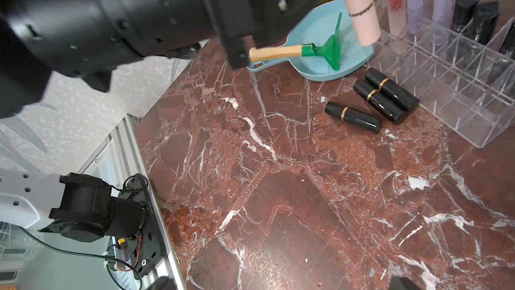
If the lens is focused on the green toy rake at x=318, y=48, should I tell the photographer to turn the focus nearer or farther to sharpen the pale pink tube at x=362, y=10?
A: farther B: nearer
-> B: nearer
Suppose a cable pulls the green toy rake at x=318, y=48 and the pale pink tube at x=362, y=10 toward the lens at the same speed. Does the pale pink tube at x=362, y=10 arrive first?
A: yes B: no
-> A: yes
